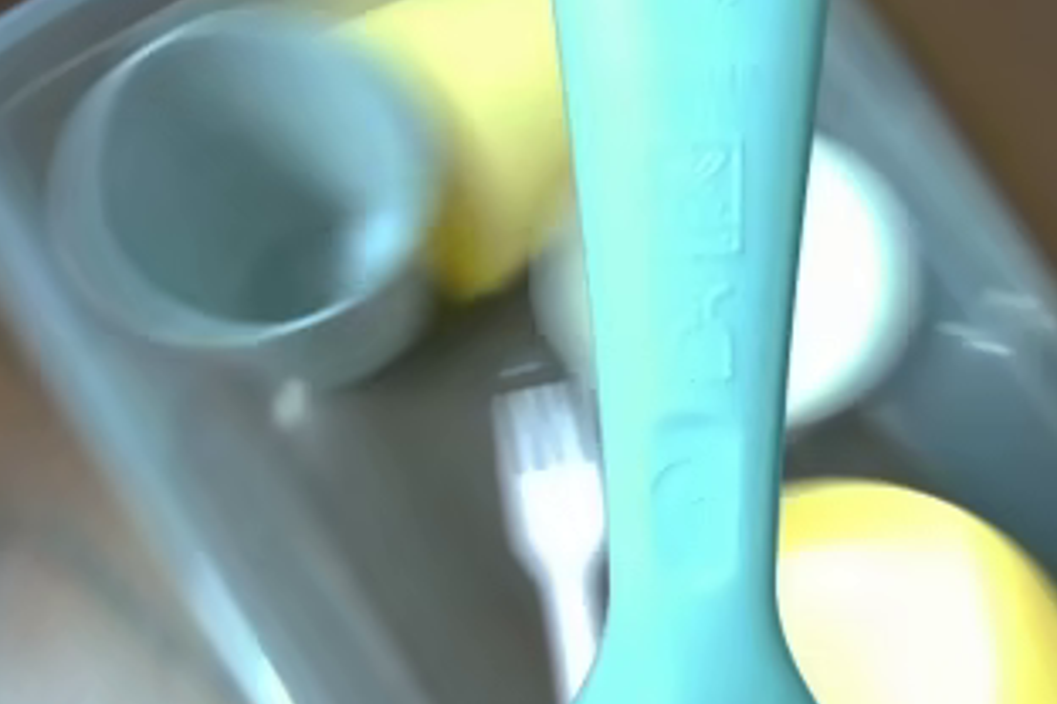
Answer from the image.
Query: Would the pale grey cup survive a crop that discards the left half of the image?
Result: no
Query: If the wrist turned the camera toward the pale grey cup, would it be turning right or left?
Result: left
